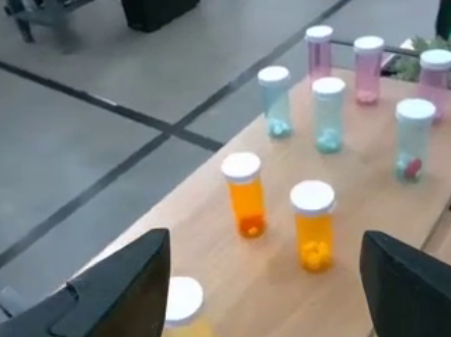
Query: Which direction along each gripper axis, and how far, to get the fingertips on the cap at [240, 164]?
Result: In the gripper's frame, the offset from the fingertips to the cap at [240, 164] is 0.006 m to the left, 0.043 m down and 0.192 m forward.
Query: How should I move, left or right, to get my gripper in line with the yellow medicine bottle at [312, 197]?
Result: Relative to the end effector, the yellow medicine bottle at [312, 197] falls on the right.
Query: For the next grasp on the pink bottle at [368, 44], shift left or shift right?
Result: With respect to the fingers, the pink bottle at [368, 44] is located on the right.
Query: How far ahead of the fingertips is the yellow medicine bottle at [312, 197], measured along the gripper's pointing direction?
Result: To be level with the yellow medicine bottle at [312, 197], the gripper must still advance 0.155 m.
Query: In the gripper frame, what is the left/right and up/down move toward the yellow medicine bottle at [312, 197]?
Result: To line the gripper up with the yellow medicine bottle at [312, 197] in its own frame, it should move 0.037 m to the right and 0.051 m down.
